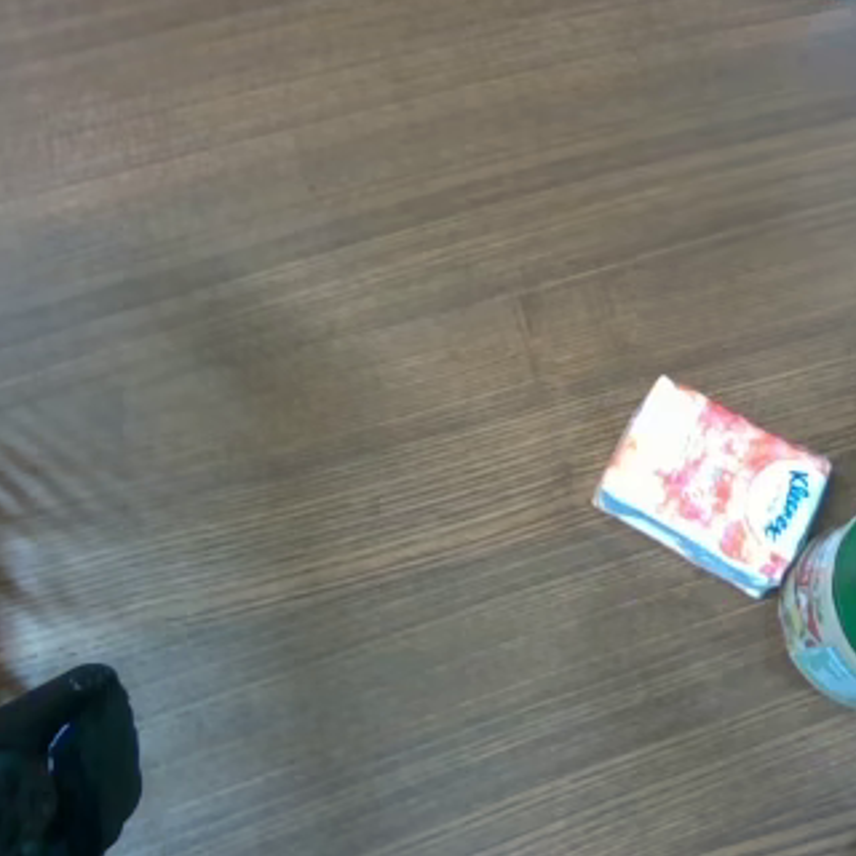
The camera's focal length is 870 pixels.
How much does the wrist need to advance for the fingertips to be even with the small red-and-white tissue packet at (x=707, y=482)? Roughly 20.0 centimetres
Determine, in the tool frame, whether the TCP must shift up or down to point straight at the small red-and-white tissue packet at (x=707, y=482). Down
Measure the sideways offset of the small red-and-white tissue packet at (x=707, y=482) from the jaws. Right: 5.6 centimetres
